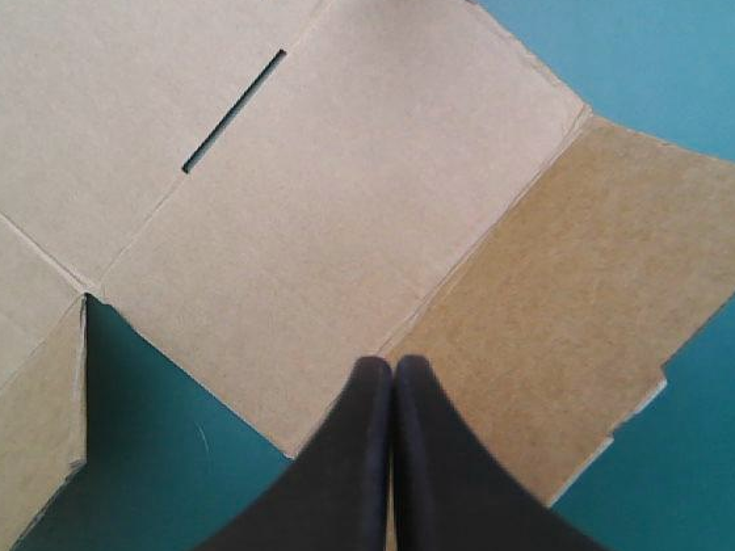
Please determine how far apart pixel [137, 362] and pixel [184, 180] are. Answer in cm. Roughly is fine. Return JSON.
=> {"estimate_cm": 7}
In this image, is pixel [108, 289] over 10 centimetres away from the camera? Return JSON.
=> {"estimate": true}
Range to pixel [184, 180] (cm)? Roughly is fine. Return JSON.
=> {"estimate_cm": 25}
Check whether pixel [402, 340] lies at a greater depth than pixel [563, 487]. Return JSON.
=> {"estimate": true}
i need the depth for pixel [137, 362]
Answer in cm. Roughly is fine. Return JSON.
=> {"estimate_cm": 26}
